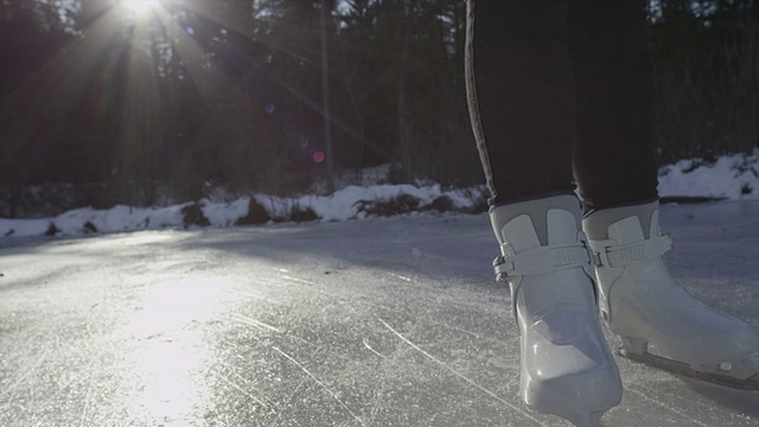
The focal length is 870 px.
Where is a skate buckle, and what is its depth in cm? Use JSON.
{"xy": [540, 260], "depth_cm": 101.8}
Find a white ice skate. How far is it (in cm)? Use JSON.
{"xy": [663, 303], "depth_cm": 112.1}
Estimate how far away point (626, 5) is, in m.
1.22
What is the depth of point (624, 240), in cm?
115.9
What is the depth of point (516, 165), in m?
1.05
